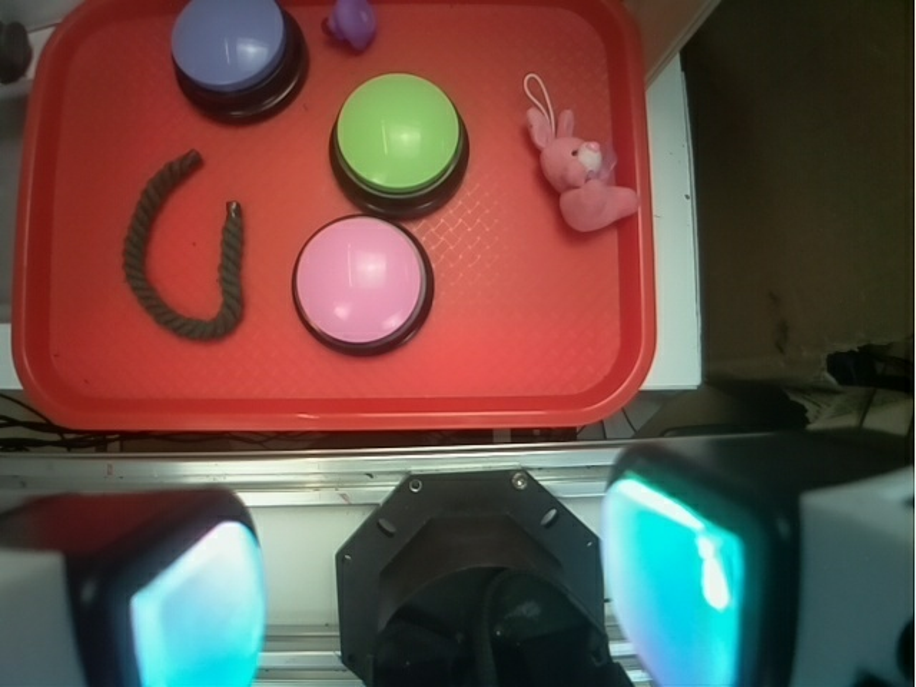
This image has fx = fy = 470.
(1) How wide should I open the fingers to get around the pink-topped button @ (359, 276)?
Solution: approx. 3.1 inches
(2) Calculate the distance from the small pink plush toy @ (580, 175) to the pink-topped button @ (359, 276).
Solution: approx. 5.6 inches
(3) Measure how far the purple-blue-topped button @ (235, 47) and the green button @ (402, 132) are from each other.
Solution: approx. 4.4 inches
